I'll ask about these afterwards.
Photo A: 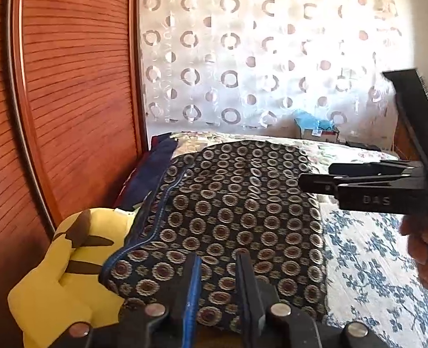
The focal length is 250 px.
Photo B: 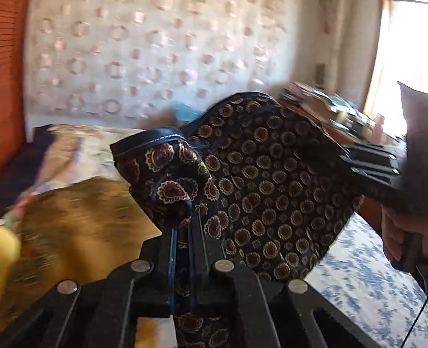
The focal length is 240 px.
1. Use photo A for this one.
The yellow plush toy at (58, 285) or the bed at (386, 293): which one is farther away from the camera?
yellow plush toy
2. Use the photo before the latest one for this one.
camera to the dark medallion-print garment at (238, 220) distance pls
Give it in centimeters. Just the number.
23.3
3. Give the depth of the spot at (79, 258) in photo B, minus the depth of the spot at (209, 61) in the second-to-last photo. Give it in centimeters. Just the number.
-166.9
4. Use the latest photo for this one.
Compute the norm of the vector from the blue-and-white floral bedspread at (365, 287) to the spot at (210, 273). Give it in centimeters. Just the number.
44.8
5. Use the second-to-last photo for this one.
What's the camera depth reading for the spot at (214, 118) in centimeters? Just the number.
208.9
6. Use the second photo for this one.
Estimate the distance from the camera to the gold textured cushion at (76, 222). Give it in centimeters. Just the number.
23.8
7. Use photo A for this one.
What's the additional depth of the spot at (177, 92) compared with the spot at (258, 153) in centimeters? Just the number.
165.5
